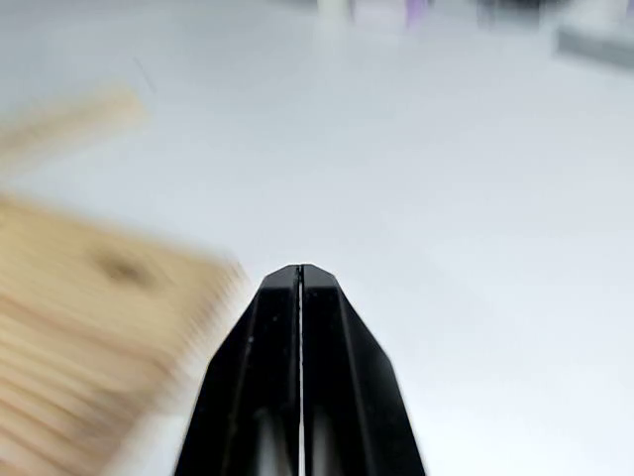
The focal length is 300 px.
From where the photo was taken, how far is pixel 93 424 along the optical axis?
115 mm

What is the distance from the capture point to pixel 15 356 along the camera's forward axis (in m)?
0.125

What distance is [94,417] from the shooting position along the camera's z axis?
0.116 metres

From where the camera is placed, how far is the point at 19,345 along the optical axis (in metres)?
0.128

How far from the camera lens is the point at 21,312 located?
13.7 centimetres

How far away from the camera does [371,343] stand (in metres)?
0.066

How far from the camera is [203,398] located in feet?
0.196

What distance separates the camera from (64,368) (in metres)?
0.124
